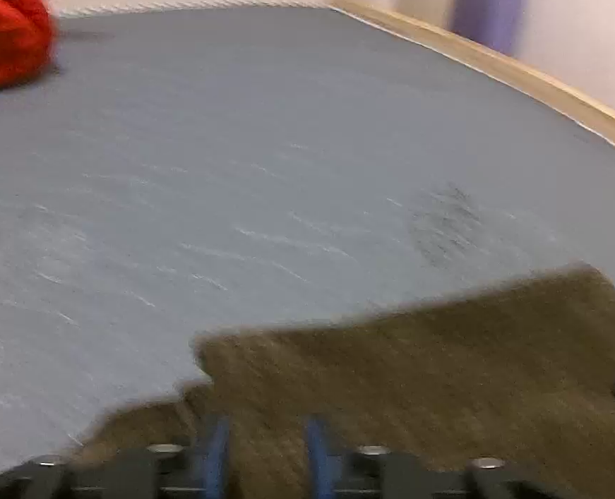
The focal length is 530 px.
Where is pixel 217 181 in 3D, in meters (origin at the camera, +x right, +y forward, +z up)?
(-0.078, 0.458, 0.061)

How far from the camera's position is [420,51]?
1.10 m

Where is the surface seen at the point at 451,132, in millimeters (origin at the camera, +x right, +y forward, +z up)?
(189, 662, 156)

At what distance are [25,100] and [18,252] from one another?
37.9 cm

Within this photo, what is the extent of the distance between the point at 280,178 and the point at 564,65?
1.16 m

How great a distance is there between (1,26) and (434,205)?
0.61 meters

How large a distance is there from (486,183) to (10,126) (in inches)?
21.28

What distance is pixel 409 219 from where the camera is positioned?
0.45 metres

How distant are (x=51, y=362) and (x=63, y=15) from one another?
1132mm

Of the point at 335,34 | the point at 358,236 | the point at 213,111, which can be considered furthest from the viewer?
the point at 335,34

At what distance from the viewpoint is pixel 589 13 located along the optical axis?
1.15m

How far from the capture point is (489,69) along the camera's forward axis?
1018 mm

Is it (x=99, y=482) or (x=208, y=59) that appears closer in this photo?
(x=99, y=482)

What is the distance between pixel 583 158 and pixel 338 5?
0.97 m

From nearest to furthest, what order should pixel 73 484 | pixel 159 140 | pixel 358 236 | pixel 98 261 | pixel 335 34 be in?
pixel 73 484 < pixel 98 261 < pixel 358 236 < pixel 159 140 < pixel 335 34

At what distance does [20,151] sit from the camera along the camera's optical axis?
480mm

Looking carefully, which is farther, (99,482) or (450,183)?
(450,183)

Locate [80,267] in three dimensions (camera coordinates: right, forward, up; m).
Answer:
(-0.154, 0.335, -0.010)

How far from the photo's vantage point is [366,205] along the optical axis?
0.46 m

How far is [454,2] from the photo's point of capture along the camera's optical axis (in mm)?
1297

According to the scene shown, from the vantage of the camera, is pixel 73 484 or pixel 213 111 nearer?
pixel 73 484

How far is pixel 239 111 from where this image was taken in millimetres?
618

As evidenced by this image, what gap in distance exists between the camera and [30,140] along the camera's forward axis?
50.3cm
